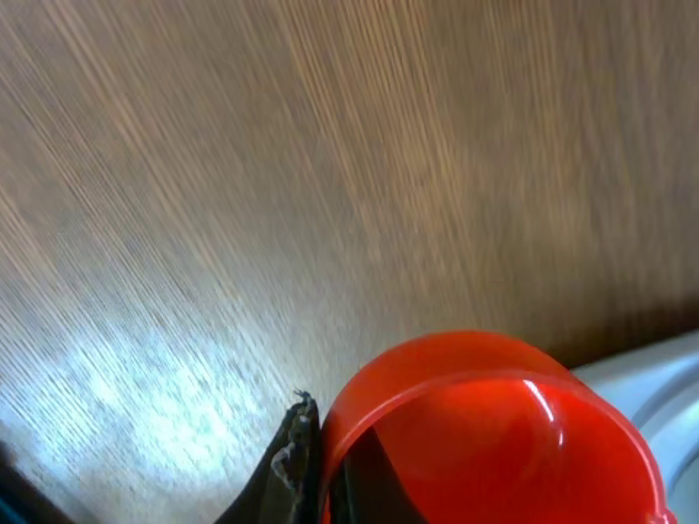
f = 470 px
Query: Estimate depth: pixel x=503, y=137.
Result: about 19.7cm
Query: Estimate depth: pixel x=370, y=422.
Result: about 7.6cm
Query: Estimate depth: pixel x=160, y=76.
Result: about 16.9cm
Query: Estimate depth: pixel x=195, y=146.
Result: about 18.1cm
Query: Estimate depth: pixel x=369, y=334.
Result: about 23.0cm
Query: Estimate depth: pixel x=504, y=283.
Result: about 22.8cm
